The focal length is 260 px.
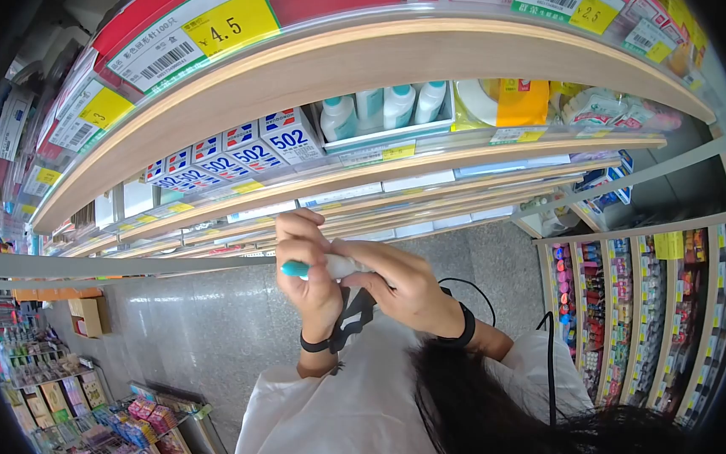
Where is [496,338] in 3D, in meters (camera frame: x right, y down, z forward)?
(0.182, 0.151, 0.296)

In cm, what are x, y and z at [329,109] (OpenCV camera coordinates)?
(-2.9, -10.5, 21.4)

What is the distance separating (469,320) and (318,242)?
0.201m

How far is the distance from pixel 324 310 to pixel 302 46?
0.208 meters

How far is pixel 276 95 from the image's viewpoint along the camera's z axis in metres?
0.120

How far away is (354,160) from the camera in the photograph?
0.269 metres

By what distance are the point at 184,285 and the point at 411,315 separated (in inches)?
70.45

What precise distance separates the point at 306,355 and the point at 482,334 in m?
0.230

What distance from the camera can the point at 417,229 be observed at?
123.8 cm

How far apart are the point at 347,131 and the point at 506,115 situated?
0.622 feet

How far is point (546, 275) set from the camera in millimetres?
1222

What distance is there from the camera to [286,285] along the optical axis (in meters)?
0.211

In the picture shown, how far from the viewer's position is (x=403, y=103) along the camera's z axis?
0.220m

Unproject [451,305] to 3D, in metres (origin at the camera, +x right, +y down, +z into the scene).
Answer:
(0.097, 0.086, 0.265)

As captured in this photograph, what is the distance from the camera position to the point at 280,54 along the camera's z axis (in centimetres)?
9.2

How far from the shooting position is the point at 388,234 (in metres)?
1.218

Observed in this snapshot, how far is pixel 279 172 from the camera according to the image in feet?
0.893
